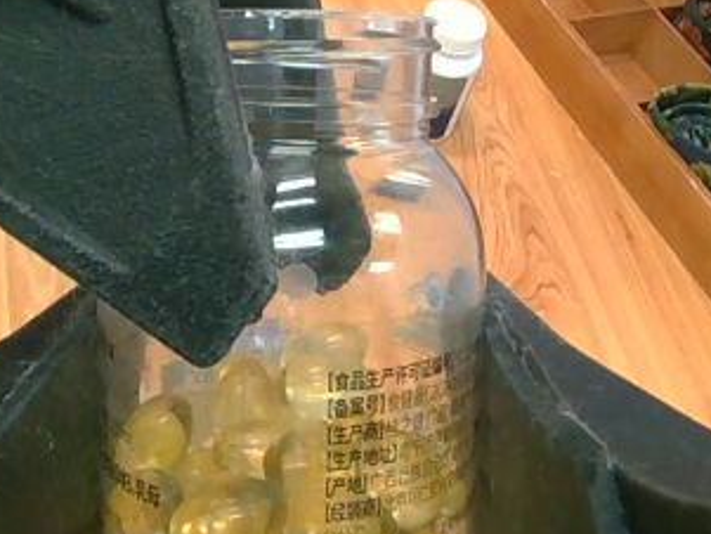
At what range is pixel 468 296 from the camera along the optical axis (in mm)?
111

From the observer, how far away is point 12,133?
0.092 metres

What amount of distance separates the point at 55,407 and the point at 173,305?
0.020 m

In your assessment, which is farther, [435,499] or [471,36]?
[471,36]

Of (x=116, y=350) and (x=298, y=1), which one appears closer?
(x=116, y=350)

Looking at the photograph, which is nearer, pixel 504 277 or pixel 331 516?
pixel 331 516

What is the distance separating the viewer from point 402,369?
0.104m

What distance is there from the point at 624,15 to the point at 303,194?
631 millimetres

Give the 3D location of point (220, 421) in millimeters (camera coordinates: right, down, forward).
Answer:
(-15, 17, 103)

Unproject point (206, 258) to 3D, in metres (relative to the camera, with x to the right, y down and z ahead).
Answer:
(-0.015, -0.001, 0.093)

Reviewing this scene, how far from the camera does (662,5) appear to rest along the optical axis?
0.730m

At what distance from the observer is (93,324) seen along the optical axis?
0.119m

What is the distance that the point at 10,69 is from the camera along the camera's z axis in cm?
9.1

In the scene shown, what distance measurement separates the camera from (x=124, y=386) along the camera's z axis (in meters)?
0.114

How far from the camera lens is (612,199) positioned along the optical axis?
60.8cm

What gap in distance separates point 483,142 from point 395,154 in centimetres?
51.7

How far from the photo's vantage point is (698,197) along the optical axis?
562 mm

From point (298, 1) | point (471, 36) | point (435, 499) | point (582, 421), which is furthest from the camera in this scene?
point (471, 36)

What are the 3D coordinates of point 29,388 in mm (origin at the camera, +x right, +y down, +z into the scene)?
(-34, 12, 95)

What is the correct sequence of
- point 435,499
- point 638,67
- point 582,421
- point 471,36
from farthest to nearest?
point 638,67
point 471,36
point 435,499
point 582,421

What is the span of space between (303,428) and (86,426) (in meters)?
0.031

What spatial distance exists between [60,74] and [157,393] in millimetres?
38
